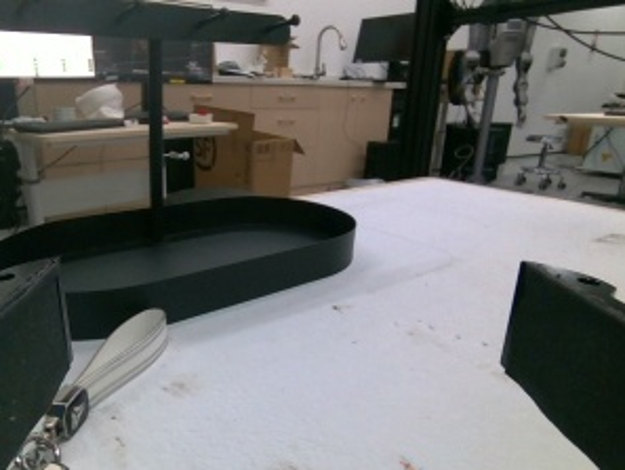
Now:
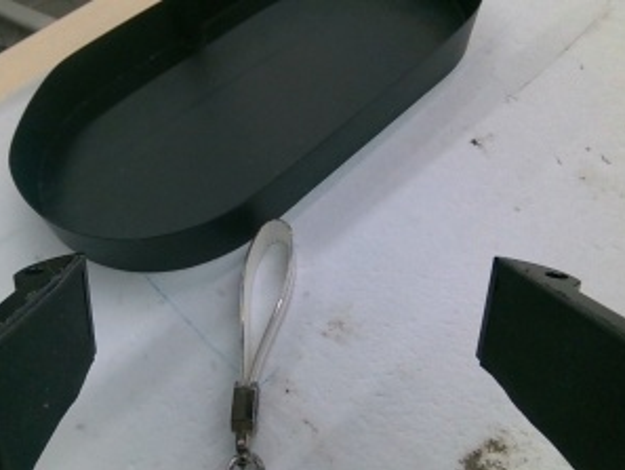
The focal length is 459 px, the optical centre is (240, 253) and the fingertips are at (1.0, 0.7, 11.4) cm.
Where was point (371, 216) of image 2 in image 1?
[238, 333]
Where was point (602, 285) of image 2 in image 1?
[408, 389]
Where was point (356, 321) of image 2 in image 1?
[196, 385]
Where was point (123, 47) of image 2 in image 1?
[103, 228]
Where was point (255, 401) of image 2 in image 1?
[79, 409]
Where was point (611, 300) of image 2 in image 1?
[413, 398]
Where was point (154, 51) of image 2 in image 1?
[127, 240]
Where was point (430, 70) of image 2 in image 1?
[308, 261]
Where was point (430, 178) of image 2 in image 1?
[293, 320]
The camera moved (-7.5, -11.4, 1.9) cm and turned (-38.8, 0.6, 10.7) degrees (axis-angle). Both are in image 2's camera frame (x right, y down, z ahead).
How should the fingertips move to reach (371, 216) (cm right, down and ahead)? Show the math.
In image 1: (238, 333)
Lens distortion: small
Without the rotation = (238, 333) rotated by (38.8, -0.6, -10.7) degrees = (217, 1)
Shift in y = 1 - 216 = -215 px
Pixels from centre = 1 - 253 = -252 px
Depth = (focal length × move down - pixels from centre × move ahead) / shift = (459 × (-11.4) - (-252) × 1.9) / (-215) = (-5232.6 - (-478.8)) / (-215) = -4753.8 / (-215) = 22.1 cm
Right of the camera = (x - centre x) × depth / focal length = (371 - 240) × 22.1 / 459 = 6.3 cm
Down from the camera = (y - centre y) × depth / focal length = (216 - 253) × 22.1 / 459 = -1.8 cm
Offset = (right, down, depth) - fingertips = (6.3, -1.8, 22.1) - (1.0, 0.7, 11.4) = (5.3, -2.5, 10.7) cm
Would closing now pinch that exact spot? no
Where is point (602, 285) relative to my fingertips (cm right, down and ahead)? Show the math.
In image 1: (408, 389)
Lens distortion: small
Without the rotation = (408, 389) rotated by (38.8, -0.6, -10.7) degrees = (405, 30)
Shift in y = 30 - 285 = -255 px
Pixels from centre = 30 - 253 = -223 px
Depth = (focal length × move down - pixels from centre × move ahead) / shift = (459 × (-11.4) - (-223) × 1.9) / (-255) = (-5232.6 - (-423.7)) / (-255) = -4808.9 / (-255) = 18.9 cm
Right of the camera ≈ 15.1 cm
Down from the camera ≈ 1.4 cm
Offset = (right, down, depth) - fingertips = (15.1, 1.4, 18.9) - (1.0, 0.7, 11.4) = (14.1, 0.7, 7.5) cm
Would closing now pinch that exact spot? no
